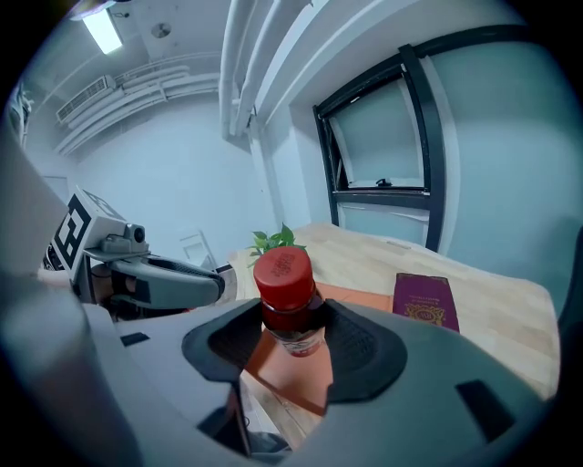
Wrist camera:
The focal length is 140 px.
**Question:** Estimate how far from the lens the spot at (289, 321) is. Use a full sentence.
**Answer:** The photo places the spot at (289, 321) at a depth of 3.0 inches.

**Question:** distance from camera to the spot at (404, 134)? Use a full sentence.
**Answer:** Measured from the camera, the spot at (404, 134) is 25.6 inches away.

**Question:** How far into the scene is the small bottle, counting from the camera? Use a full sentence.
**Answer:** Seen from the camera, the small bottle lies at a depth of 2.7 inches.

